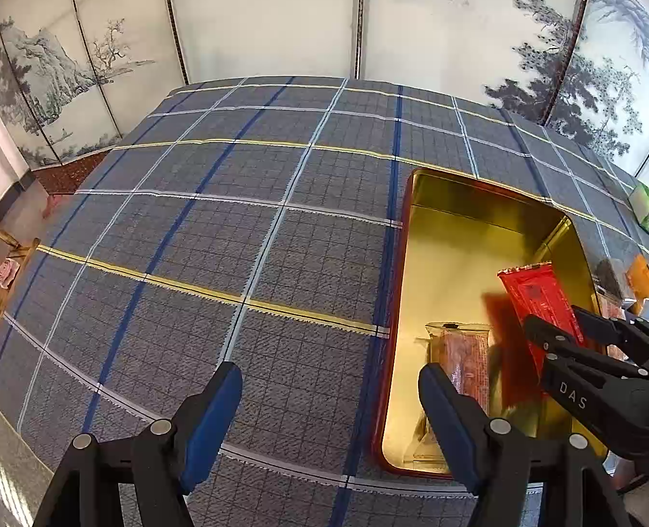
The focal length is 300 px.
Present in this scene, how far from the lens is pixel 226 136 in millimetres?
375

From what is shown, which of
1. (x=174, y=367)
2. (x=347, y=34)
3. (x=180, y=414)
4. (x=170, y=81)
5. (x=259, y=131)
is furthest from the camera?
(x=170, y=81)

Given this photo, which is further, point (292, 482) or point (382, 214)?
point (382, 214)

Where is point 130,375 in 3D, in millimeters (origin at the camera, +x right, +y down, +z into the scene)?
(-155, 85, 187)

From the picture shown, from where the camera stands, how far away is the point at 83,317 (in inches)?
8.49

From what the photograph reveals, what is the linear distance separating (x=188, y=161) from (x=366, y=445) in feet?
1.218

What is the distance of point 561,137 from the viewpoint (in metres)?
0.444

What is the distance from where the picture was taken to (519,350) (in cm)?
19.7

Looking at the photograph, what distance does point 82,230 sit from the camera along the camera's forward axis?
28.4 cm

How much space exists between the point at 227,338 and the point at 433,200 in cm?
22.2

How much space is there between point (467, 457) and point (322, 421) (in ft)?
0.429

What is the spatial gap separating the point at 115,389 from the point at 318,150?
0.328m

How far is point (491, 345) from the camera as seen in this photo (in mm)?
201

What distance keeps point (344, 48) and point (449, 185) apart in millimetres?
563

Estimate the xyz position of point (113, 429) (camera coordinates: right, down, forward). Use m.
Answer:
(-0.166, 0.123, 0.160)

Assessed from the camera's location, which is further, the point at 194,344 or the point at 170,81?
the point at 170,81

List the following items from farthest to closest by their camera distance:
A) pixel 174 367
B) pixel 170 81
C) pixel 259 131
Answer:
pixel 170 81 → pixel 259 131 → pixel 174 367

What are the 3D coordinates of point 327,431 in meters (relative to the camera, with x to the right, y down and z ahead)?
(0.002, 0.108, 0.170)

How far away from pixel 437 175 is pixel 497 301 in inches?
4.87

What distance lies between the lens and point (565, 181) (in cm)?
34.0

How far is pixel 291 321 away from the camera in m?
0.216

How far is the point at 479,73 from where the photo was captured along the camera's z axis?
533 mm

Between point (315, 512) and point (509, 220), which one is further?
point (509, 220)
